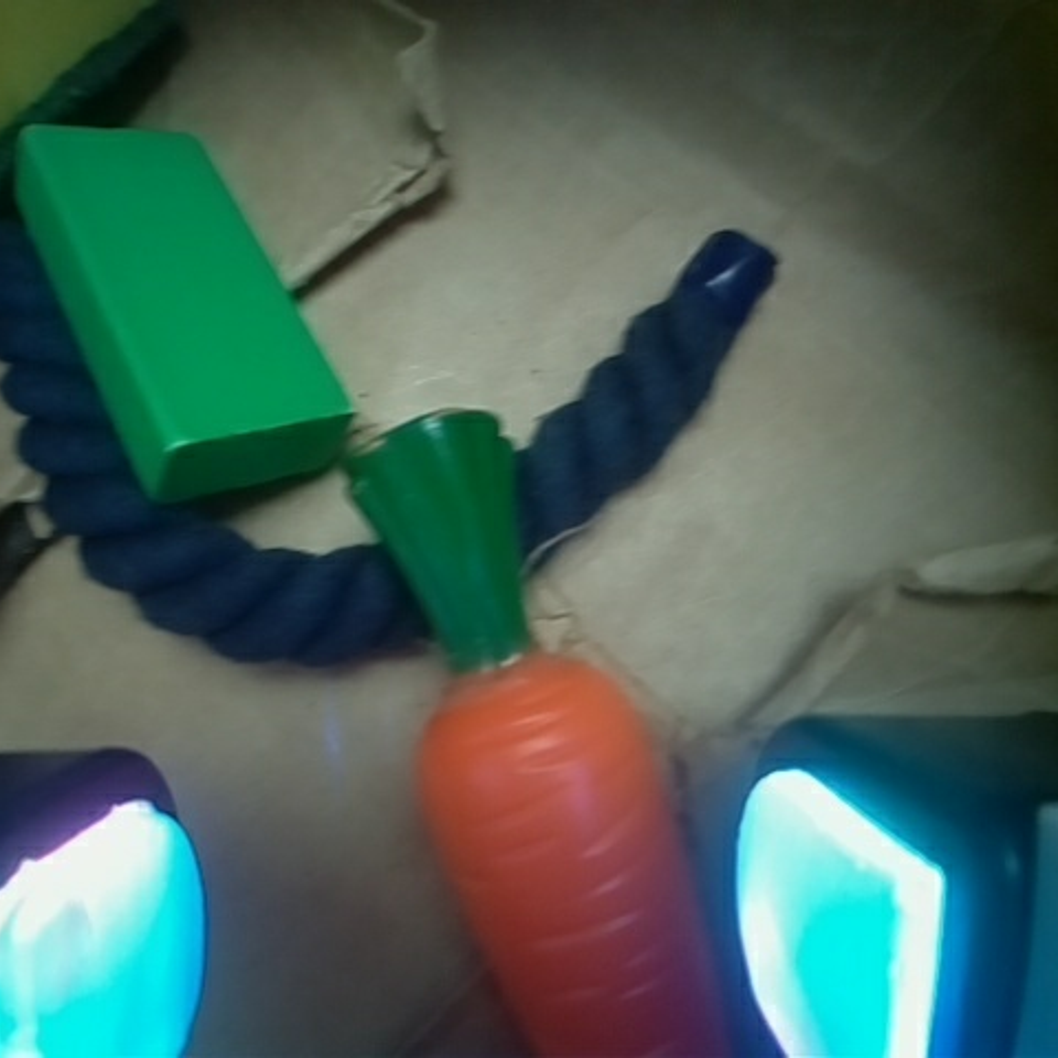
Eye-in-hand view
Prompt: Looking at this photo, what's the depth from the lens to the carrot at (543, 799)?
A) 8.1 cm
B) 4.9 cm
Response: A) 8.1 cm

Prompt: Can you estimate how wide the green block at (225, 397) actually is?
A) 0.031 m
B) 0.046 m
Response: A) 0.031 m

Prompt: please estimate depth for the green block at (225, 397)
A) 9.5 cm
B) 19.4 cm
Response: A) 9.5 cm

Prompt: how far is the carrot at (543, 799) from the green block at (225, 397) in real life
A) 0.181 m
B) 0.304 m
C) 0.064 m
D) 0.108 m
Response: C) 0.064 m

